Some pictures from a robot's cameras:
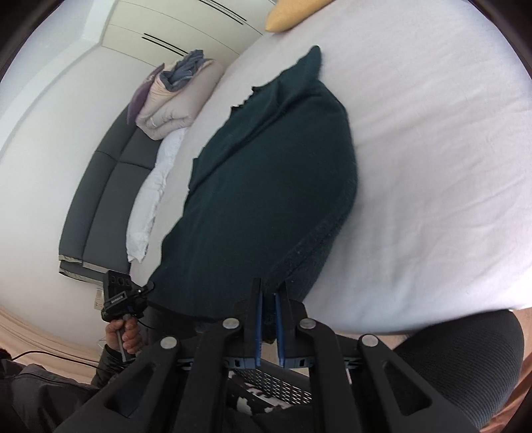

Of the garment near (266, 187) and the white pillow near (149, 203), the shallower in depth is the garment.
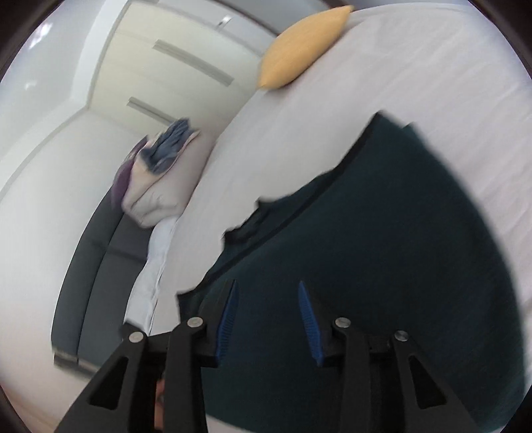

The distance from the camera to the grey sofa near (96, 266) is 108 cm.
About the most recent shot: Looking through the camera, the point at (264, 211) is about 29 cm away.
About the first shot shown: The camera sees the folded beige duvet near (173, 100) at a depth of 108 cm.
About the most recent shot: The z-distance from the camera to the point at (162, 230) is 118 cm.
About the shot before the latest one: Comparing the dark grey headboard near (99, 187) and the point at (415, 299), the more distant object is the dark grey headboard near (99, 187).
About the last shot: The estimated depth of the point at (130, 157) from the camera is 102 cm.
